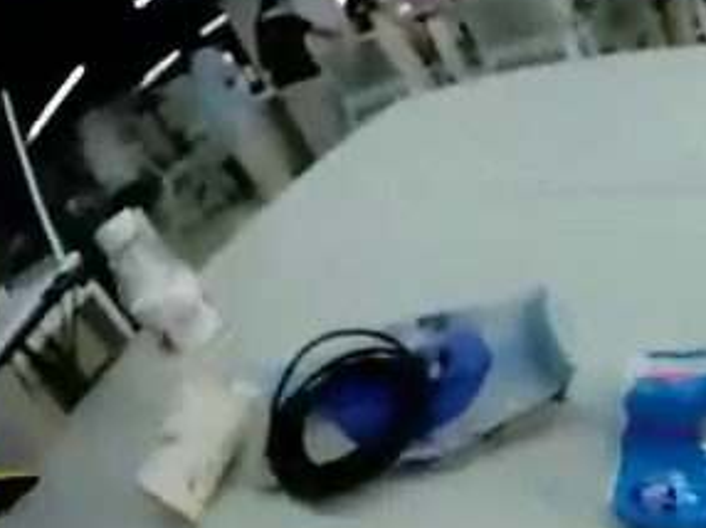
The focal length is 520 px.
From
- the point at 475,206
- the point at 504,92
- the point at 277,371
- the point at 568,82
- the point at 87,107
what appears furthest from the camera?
the point at 87,107

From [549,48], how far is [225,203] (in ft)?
9.934

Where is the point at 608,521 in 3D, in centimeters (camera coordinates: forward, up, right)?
(18.5, -10.9, 11.0)

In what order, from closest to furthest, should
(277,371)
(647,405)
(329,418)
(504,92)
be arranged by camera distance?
1. (647,405)
2. (329,418)
3. (277,371)
4. (504,92)

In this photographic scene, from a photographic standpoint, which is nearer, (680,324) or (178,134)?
(680,324)

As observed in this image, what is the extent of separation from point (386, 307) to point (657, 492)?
0.905ft

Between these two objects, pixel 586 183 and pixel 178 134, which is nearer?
pixel 586 183

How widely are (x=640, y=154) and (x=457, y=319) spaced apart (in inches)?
11.50

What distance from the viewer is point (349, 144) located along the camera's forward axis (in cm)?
102.9

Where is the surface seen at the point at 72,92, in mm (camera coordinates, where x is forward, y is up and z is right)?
(4454, 1822, -2762)

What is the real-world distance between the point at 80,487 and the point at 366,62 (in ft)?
8.867

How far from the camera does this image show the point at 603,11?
8.194 feet

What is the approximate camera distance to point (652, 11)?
84.20 inches

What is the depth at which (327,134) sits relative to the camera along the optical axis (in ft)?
11.458

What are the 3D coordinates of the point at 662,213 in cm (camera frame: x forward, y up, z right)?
(36.3, 5.1, 24.1)

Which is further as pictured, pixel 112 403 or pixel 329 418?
pixel 112 403

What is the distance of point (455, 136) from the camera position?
0.764 metres

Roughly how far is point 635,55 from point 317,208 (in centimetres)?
65.3

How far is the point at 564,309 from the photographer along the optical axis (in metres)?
0.322

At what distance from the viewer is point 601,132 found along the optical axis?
554 millimetres

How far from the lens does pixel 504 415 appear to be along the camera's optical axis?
25.3 cm

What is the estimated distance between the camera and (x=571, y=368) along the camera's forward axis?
0.767 feet

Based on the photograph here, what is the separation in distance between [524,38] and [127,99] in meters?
3.808
